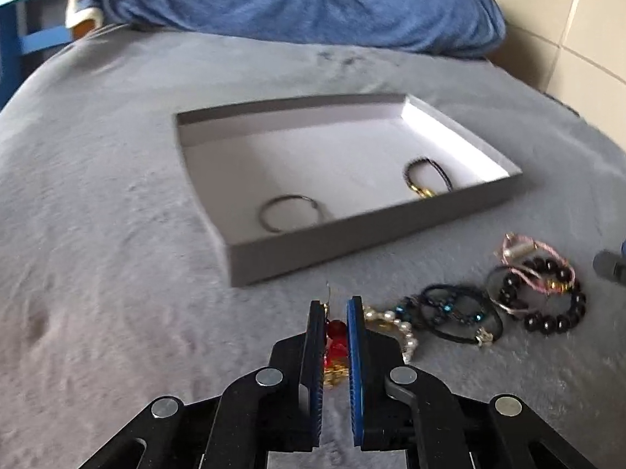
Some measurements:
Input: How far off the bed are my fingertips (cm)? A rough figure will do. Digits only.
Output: 5
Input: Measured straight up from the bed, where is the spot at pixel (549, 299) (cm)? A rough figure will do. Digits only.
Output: 0
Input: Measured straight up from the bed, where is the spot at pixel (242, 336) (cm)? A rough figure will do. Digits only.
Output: 0
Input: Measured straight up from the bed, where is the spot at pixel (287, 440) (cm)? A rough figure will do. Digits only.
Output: 9
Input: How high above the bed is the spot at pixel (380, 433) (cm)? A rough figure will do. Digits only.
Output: 9
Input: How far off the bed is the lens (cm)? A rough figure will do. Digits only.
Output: 16
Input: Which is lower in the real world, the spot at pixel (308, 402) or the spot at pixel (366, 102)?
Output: spot at pixel (366, 102)
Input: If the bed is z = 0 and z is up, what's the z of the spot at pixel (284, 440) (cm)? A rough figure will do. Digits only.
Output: 9
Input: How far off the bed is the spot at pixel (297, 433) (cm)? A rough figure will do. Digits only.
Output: 9
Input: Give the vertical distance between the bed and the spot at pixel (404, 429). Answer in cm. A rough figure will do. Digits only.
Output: 9
